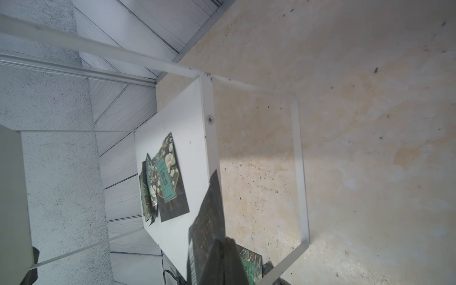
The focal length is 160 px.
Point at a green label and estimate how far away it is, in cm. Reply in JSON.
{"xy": [170, 195], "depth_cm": 19.9}
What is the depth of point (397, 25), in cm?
15.2
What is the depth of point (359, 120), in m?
0.179
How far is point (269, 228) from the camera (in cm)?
29.0
